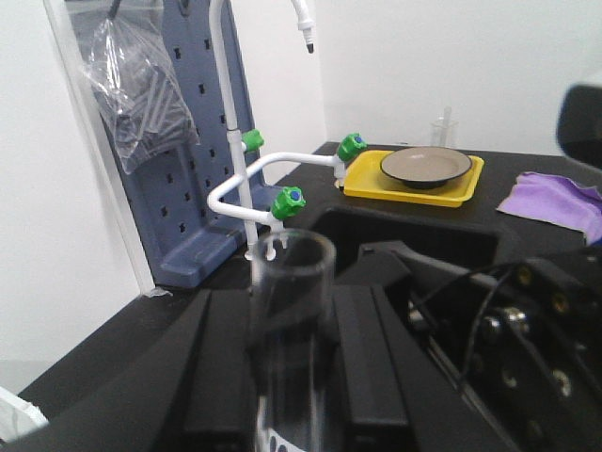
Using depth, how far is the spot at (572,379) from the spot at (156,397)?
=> 6 in
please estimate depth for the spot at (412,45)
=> 51 in
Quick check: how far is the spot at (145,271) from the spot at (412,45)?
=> 37 in
